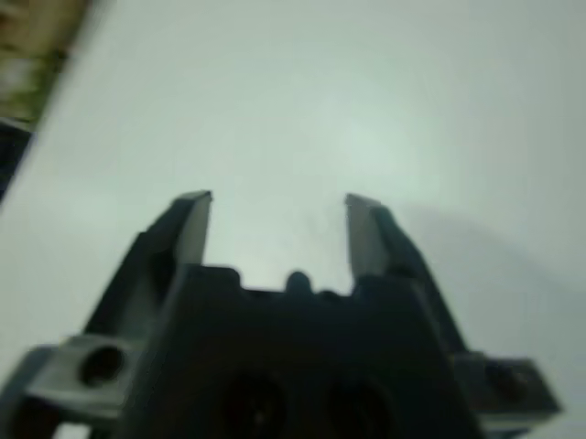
Question: Tell me the distance between the surface at <472, 210> and the surface at <57, 183>. [centimetres] A rough figure will do.
Answer: 44 centimetres

Question: Tell me the distance between the surface at <231, 70> and the surface at <450, 242>. [centimetres] A rough figure will do.
Answer: 19 centimetres

Question: Tell me the distance between the surface at <390, 183> and the surface at <458, 16>. [centimetres] A rough figure will do.
Answer: 9 centimetres

Question: Distance from camera: which is greater, the surface at <390, 183> or the surface at <57, 183>?
Answer: the surface at <57, 183>

Question: What's the depth to the surface at <231, 70>? [centimetres] A rough figure will do.
Answer: 21 centimetres

Question: How far does the surface at <458, 16> lie from the point of view of this shot? [centimetres] A rough figure will do.
Answer: 13 centimetres

Question: Distance from camera to the surface at <472, 210>: does it exceed 5 centimetres? (yes/no)
Answer: yes

